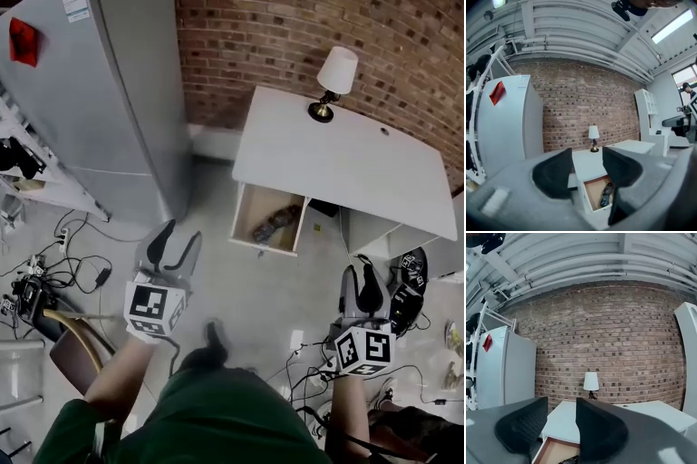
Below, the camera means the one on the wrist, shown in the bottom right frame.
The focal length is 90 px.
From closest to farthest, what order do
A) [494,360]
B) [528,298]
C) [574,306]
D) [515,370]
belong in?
1. [494,360]
2. [515,370]
3. [574,306]
4. [528,298]

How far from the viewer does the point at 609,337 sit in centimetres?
107.7

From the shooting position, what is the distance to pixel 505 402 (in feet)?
1.612

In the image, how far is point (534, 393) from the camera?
1.024 metres

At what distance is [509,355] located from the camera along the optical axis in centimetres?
60.8

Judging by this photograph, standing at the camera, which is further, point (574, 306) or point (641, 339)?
point (574, 306)

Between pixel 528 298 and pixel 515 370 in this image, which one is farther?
pixel 528 298

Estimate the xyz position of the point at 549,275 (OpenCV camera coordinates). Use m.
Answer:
(-0.426, -1.138, 1.090)

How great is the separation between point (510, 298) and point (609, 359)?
2.003 m

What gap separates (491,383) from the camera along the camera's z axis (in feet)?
1.578

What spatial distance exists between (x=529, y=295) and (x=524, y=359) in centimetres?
136.6

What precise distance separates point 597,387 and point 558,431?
0.519 meters

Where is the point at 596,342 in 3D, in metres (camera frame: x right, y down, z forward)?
(0.175, -0.077, 1.084)

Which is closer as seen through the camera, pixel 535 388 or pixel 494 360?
pixel 494 360

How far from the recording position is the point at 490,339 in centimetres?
55.6

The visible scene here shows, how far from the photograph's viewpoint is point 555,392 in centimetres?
100.3

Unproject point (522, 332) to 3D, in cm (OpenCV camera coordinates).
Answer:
(-96.9, -29.1, 125.2)

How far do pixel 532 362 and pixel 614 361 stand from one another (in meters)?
0.992

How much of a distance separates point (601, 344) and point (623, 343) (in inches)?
10.68

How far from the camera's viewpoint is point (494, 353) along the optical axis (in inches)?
21.05

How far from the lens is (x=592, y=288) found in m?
1.257

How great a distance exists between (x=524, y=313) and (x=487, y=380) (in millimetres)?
1270

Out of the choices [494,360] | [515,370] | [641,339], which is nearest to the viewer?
[494,360]
